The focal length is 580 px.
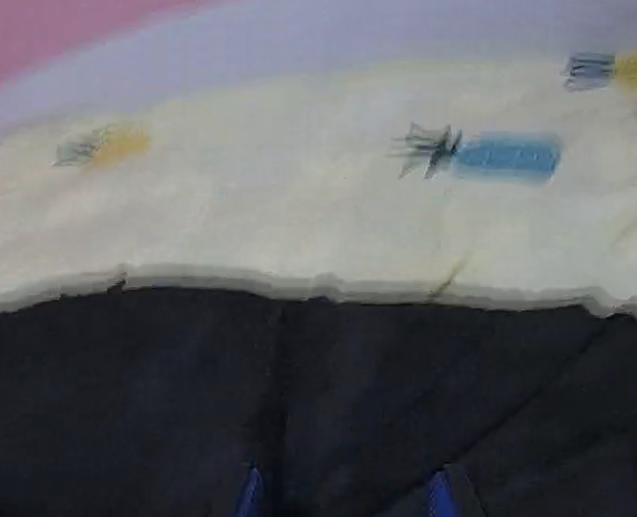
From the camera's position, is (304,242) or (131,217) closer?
(304,242)

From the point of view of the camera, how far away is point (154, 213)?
0.58 m

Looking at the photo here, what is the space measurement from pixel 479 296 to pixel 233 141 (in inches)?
16.87

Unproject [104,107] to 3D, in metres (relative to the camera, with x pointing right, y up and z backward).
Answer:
(-0.354, 0.259, -0.893)

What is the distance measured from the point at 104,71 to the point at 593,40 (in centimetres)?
72.4

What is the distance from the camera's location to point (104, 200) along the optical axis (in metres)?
0.65

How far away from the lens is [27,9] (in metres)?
0.82

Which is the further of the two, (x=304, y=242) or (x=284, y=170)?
(x=284, y=170)

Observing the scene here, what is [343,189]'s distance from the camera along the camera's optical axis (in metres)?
0.54

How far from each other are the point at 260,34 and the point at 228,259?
434 mm

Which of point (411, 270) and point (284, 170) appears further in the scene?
point (284, 170)

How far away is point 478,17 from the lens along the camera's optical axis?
684 millimetres

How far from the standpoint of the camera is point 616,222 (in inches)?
15.64

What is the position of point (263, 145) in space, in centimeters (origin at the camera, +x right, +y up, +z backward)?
(-6.4, 13.2, -66.2)

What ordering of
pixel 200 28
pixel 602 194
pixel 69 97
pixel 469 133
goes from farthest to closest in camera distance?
1. pixel 69 97
2. pixel 200 28
3. pixel 469 133
4. pixel 602 194

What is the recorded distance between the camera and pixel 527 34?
2.221 ft

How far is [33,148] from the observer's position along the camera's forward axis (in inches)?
34.74

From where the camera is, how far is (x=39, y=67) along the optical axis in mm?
873

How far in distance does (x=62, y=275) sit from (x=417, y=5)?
1.769ft

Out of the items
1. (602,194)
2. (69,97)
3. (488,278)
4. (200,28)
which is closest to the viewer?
(488,278)

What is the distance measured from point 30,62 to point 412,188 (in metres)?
0.74

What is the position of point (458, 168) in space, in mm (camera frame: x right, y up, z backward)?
(130, 87, -526)

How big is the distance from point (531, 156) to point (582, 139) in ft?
0.21
